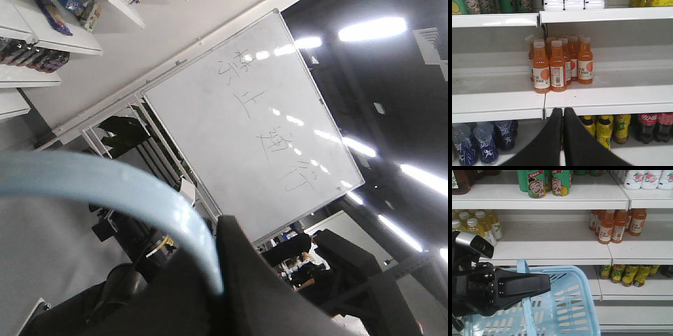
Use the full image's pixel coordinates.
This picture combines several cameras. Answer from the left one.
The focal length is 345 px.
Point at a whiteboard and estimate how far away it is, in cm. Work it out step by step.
Location: (245, 126)
Opposite edges: (209, 51), (309, 212)
Span in the image = √((309 − 209)² + (212 − 51)²) = 190 px
Real span ≈ 116.0 cm
Depth = focal length × real span / span in the image = 345 × 116.0 / 190 = 210.6 cm
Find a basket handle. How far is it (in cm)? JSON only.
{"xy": [106, 185], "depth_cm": 7.0}
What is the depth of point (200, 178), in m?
2.096
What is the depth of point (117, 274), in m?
0.512
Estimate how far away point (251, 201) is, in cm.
215.8
